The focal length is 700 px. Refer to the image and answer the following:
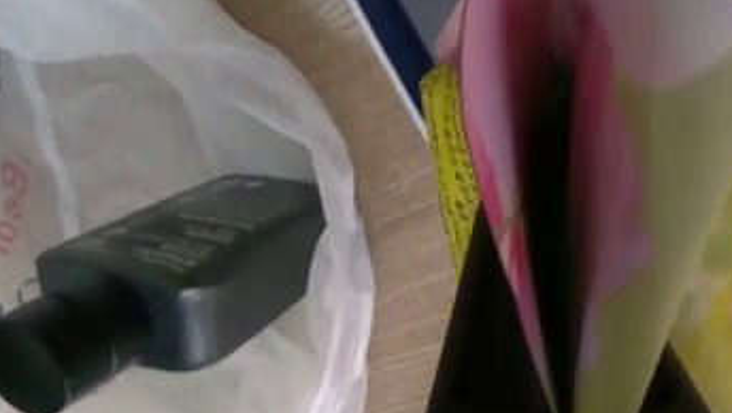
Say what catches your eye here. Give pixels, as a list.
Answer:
- packet [611, 179]

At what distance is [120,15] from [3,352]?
120 millimetres

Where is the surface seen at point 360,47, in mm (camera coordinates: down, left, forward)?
(-59, 0, 267)

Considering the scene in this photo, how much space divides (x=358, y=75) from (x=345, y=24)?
0.063 feet

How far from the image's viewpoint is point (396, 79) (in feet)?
0.658

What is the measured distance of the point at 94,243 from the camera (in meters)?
0.237

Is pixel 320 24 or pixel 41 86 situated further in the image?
pixel 41 86

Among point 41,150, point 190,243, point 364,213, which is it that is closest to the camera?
point 190,243

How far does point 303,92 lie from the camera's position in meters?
0.246

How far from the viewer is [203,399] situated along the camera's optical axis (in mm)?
345

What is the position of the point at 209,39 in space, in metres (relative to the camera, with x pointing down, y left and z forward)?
(-0.056, 0.051, 0.248)

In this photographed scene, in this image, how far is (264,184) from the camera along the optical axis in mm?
293

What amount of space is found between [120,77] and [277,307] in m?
0.132

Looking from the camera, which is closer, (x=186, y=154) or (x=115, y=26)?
(x=115, y=26)

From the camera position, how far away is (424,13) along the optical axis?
18.9 centimetres

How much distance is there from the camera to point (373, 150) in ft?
0.914

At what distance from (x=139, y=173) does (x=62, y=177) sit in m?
0.048

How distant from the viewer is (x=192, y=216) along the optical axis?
26.0 centimetres
